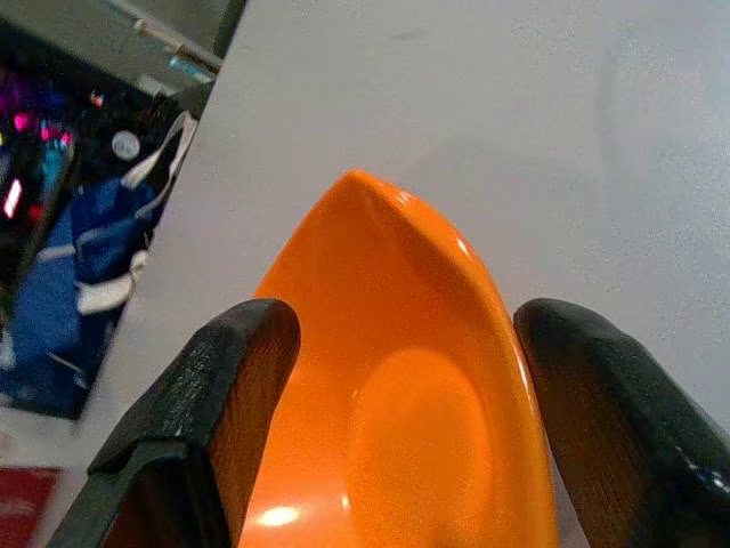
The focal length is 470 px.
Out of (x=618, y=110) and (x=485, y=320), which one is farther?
(x=618, y=110)

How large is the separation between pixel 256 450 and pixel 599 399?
5.6cm

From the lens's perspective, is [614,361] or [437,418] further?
[437,418]

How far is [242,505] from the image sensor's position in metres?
0.072

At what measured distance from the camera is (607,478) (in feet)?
0.223

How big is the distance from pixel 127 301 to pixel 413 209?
0.692 meters

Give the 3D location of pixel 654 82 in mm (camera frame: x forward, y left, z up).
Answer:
(148, -92, 62)

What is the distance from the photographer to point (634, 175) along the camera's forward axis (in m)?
0.142

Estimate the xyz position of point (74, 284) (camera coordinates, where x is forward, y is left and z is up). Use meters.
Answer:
(0.678, 0.433, -0.015)

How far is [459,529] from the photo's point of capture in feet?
0.436

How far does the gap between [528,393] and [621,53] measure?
0.135 metres

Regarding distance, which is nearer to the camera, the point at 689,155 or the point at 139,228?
the point at 689,155

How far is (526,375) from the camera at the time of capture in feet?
0.303

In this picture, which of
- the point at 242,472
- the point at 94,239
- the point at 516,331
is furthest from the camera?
the point at 94,239

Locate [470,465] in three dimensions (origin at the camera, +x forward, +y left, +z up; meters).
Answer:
(0.137, -0.030, -0.057)

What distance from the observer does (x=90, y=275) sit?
69.0cm

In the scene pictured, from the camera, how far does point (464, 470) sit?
138mm

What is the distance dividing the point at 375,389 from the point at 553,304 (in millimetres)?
96

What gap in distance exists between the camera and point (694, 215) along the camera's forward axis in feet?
0.410

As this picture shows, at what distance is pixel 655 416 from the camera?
2.45 inches

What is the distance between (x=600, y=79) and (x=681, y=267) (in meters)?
0.079

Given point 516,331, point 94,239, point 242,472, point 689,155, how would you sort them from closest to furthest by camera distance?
point 242,472 < point 516,331 < point 689,155 < point 94,239
